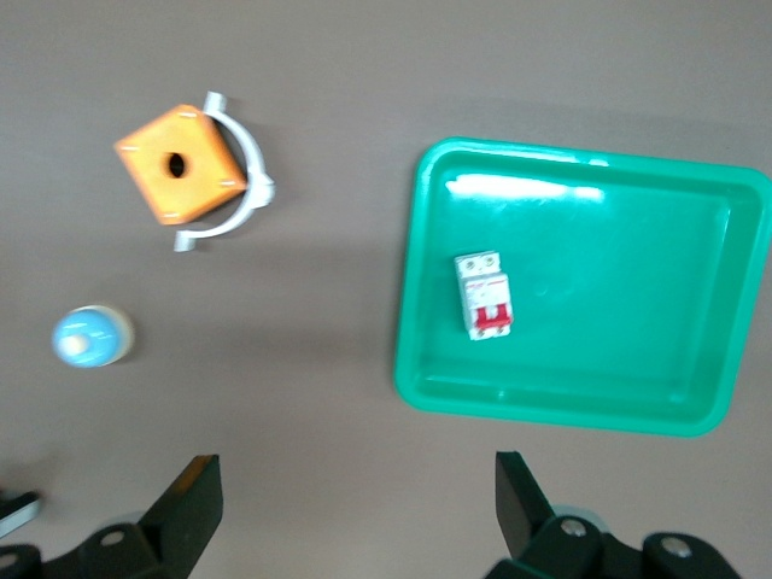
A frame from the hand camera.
Prompt: Suppose the arm on whichever side of the frame is closer handles the green tray @ (633, 256). Is that the left-side arm?
Response: No

Prompt: Is nudging the white breaker to the left in the camera frame the way to close the gap between it and the gripper?
Response: Yes

